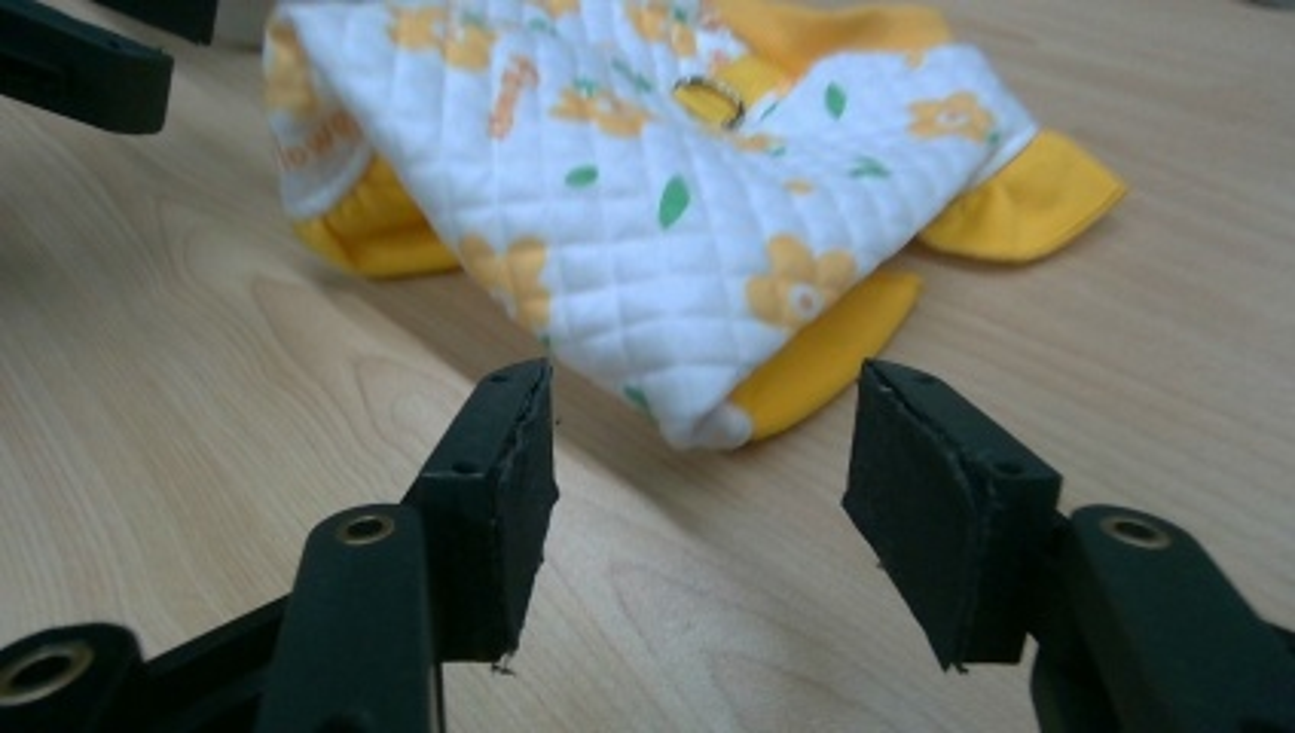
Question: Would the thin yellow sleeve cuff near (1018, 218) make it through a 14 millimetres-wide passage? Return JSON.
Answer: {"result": false}

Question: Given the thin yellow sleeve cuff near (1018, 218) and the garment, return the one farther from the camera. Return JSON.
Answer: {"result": "thin yellow sleeve cuff"}

